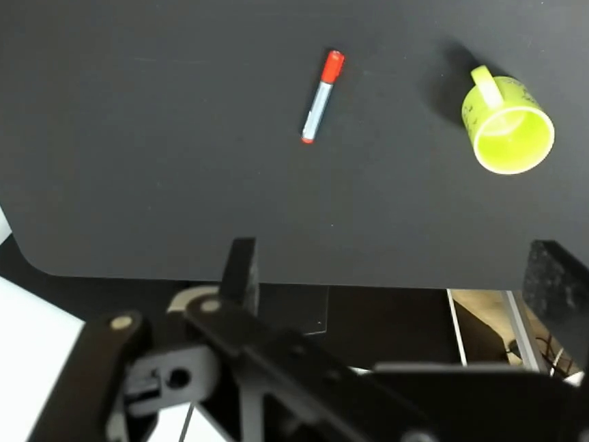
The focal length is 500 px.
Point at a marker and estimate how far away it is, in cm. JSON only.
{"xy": [323, 96], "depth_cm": 65.4}
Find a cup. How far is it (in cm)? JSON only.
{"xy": [506, 127], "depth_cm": 62.1}
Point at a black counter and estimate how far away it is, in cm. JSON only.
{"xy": [134, 169], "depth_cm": 76.7}
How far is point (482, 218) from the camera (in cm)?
76.0
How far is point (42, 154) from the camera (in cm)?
76.5
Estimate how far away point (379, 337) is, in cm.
147.0
